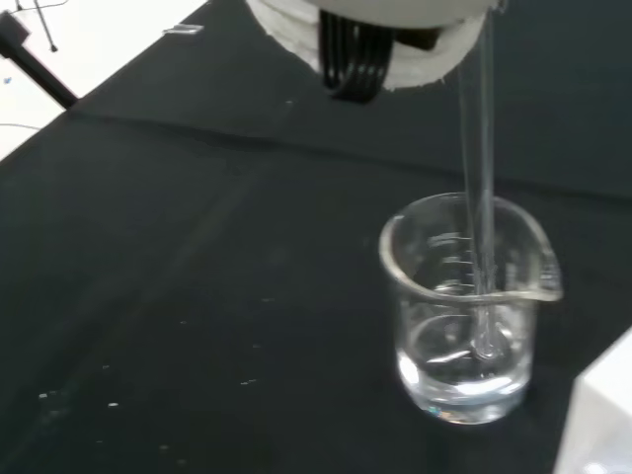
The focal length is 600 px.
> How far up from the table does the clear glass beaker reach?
I'd say 9.9 centimetres.
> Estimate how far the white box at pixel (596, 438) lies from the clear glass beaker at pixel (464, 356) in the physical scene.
Roughly 7.1 centimetres.
